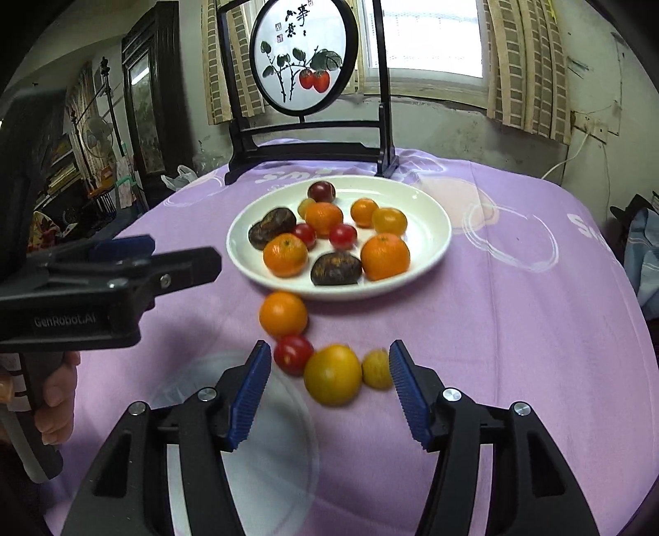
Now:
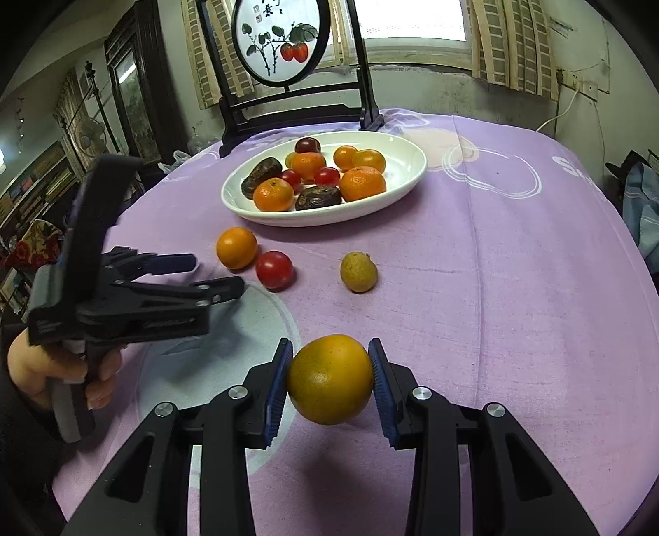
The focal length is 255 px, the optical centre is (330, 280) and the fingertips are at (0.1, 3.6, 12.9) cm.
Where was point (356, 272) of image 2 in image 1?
[380, 372]
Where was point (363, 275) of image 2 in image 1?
[386, 374]
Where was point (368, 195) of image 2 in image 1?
[392, 274]
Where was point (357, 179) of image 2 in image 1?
[382, 253]
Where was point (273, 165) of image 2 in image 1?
[286, 217]
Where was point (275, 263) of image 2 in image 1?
[296, 351]
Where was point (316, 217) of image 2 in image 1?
[335, 294]
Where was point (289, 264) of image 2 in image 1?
[311, 353]
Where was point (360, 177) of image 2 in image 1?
[385, 250]
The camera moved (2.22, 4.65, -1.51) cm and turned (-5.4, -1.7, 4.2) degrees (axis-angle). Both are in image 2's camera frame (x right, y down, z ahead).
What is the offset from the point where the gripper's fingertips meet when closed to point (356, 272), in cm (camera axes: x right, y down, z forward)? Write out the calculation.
In image 1: (380, 372)
Lens distortion: small
Without the rotation = (380, 372) rotated by (5.4, 1.7, -4.2) degrees = (392, 342)
Shift in y = 342 - 272 = 70 px
Pixels from centre = 342 - 280 = 62 px
Depth = (focal length · move down - pixels from centre · move ahead) / shift = (255 · 4.65 - 62 · (-1.51)) / 70 = (1185.75 - (-93.62)) / 70 = 1279.37 / 70 = 18.3 cm
Right of the camera = (x - centre x) · depth / focal length = (356 - 330) · 18.3 / 255 = 1.9 cm
Down from the camera = (y - centre y) · depth / focal length = (272 - 280) · 18.3 / 255 = -0.6 cm
Offset = (right, down, depth) - fingertips = (1.9, -0.6, 18.3) - (0.1, 3.6, 12.9) = (1.8, -4.2, 5.4) cm
Would the fingertips close on that exact spot? no
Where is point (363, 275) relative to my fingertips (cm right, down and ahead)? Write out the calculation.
In image 1: (386, 374)
Lens distortion: too large to triangulate
Depth ≈ 17.7 cm
Right of the camera = (x - centre x) · depth / focal length = (363 - 330) · 17.7 / 255 = 2.3 cm
Down from the camera = (y - centre y) · depth / focal length = (275 - 280) · 17.7 / 255 = -0.3 cm
Offset = (right, down, depth) - fingertips = (2.3, -0.3, 17.7) - (0.1, 3.6, 12.9) = (2.2, -3.9, 4.8) cm
Would the fingertips close on that exact spot? no
